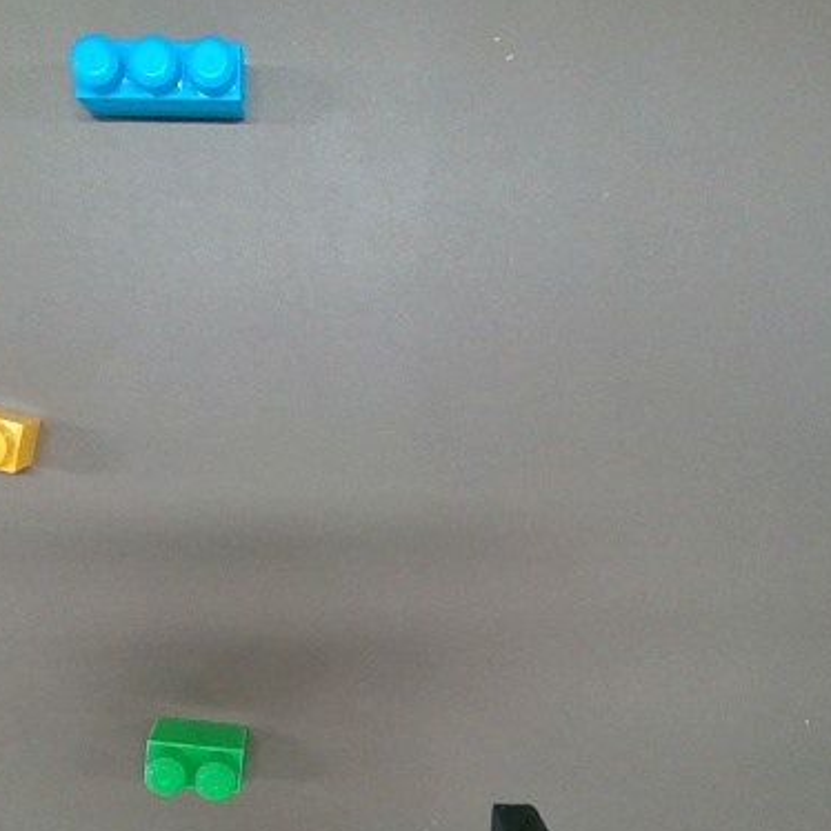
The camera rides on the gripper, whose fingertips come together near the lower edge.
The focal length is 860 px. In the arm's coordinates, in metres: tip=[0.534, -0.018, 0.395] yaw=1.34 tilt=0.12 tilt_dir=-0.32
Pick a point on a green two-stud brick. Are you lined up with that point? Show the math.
Green two-stud brick: pixel (194, 758)
Where the gripper would land: (285, 466)
Offset right in the picture ≈ -0.062 m
Offset up in the picture ≈ -0.181 m
Picture right, in the arm's axes = (cos(yaw), sin(yaw)) = (cos(1.34), sin(1.34)) = (0.229, 0.973)
Picture up, in the arm's axes = (-sin(yaw), cos(yaw)) = (-0.973, 0.229)
Move = offset right × picture right + offset up × picture up = -0.062 × (0.229, 0.973) + (-0.181) × (-0.973, 0.229) = (0.162, -0.102) m
Target = tip + move = (0.534, -0.018) + (0.162, -0.102) = (0.696, -0.120) m
Length of the move = √(0.162² + (-0.102)²) = 0.191 m
Lined up (within 0.02 m)? 0.191 ≥ 0.02, so no
